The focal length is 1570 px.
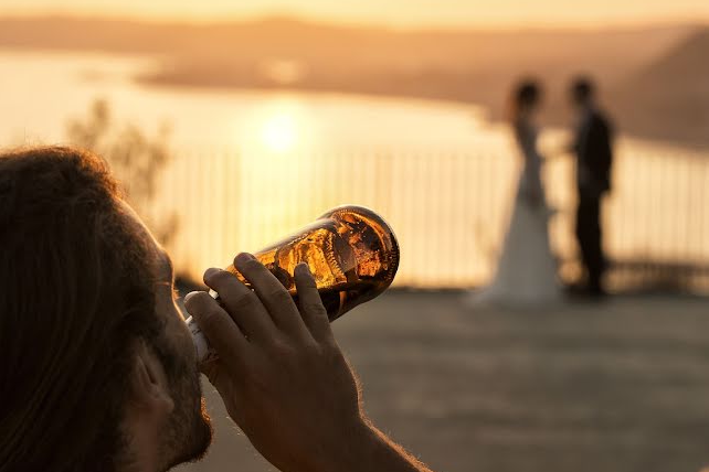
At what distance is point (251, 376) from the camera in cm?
145

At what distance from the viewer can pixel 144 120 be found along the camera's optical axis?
50.8 ft

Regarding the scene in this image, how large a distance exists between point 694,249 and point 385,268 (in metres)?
22.5

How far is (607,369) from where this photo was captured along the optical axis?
11.7 meters

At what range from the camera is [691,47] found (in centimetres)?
7464

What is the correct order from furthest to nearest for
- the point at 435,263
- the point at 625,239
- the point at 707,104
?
the point at 707,104
the point at 625,239
the point at 435,263

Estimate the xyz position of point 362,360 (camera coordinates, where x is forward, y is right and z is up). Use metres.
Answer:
(11.88, 0.06, -0.94)

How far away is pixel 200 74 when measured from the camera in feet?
244

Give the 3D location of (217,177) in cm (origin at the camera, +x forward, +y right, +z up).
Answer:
(2111, -185, 80)

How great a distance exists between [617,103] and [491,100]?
13231 mm

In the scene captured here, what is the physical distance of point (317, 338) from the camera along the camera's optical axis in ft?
4.73

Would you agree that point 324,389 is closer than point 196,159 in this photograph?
Yes

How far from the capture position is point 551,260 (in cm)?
1480

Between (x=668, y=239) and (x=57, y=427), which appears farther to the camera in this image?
(x=668, y=239)

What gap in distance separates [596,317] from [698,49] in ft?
206

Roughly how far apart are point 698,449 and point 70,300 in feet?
27.6

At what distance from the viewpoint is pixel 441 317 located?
46.2 ft

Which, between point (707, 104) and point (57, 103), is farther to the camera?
point (707, 104)

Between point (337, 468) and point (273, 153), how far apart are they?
1996 cm

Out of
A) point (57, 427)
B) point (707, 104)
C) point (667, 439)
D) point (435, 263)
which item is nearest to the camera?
point (57, 427)

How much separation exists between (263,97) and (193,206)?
48.4m

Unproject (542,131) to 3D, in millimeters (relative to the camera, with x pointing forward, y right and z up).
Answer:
(14802, 1770, 981)

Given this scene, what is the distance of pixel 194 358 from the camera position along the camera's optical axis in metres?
1.44
